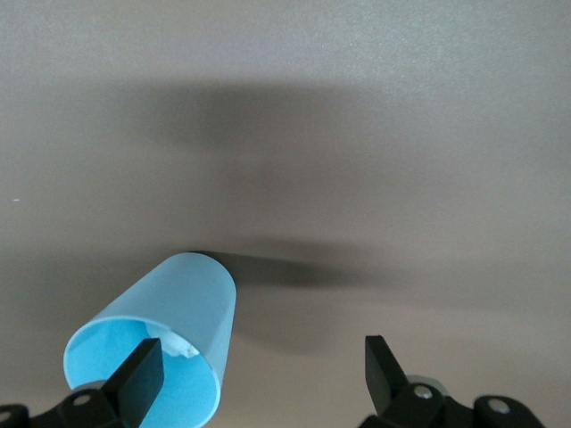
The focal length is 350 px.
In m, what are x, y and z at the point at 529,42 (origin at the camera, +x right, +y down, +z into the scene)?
(0.120, -0.086, 0.169)

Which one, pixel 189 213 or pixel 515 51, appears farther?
pixel 189 213

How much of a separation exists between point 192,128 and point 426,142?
0.436 ft

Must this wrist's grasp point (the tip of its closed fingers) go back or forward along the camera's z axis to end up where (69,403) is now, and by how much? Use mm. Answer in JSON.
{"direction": "back", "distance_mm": 63}

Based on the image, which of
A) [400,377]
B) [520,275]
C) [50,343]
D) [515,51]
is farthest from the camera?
[50,343]

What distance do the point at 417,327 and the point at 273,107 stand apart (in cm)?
17.4

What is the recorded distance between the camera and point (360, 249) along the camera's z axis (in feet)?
0.72

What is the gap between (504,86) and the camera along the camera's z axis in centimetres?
17.7

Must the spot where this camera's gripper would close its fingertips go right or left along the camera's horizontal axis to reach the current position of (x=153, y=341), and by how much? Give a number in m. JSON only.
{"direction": "left", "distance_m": 0.045}

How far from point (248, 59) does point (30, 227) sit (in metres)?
0.19

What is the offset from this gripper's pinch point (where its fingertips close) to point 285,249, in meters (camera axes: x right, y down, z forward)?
(0.009, -0.038, 0.059)

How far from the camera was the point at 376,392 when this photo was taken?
13.0 centimetres

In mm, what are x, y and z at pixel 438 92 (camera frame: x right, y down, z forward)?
(80, -65, 181)

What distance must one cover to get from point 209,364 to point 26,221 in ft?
0.57

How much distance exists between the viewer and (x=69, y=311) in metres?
0.26

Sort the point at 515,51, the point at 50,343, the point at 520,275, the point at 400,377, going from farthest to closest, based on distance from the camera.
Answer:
the point at 50,343 > the point at 520,275 > the point at 515,51 > the point at 400,377

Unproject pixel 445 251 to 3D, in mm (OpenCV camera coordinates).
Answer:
(98, 23, 214)

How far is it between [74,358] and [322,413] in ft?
0.62

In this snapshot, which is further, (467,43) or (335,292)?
(335,292)

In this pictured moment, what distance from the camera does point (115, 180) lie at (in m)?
0.22

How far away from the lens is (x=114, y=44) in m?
0.19

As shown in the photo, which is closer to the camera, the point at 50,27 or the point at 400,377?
the point at 400,377

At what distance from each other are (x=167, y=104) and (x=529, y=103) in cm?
19.6

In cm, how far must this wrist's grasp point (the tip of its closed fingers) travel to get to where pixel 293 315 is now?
7.9

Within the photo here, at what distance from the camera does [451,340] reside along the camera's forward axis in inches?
9.34

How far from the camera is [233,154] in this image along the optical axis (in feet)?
0.67

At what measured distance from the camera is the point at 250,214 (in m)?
0.22
